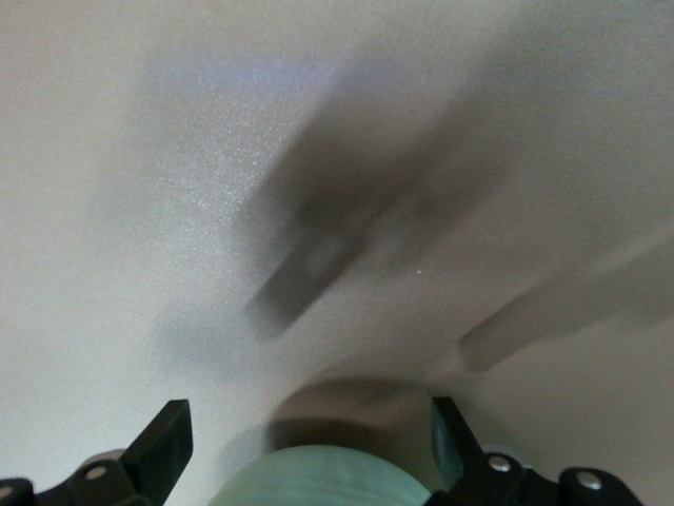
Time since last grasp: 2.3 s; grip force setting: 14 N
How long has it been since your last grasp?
It has been 2.3 s since the last grasp.

Is point (585, 53) further back in the scene than point (566, 426)? Reply YES or NO.
NO

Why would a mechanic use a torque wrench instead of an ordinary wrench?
A torque wrench lets the mechanic tighten a bolt to a specific torque.

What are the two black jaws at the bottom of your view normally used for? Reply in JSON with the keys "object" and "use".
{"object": "black jaws", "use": "gripping and holding things"}

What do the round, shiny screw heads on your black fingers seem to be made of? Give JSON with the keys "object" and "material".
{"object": "screw heads", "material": "metal"}

From where the camera sits, does point (492, 20) lie nearer than the spot near (317, 480)? Reply YES or NO.
YES

how far is it point (278, 329) to the spot near (317, 480)
(Unit: inches)
2.7 inches

Looking at this photo, what's the depth of point (162, 114)? (Unit: inches)
5.1 inches

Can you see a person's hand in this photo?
No, there is no hand in view.

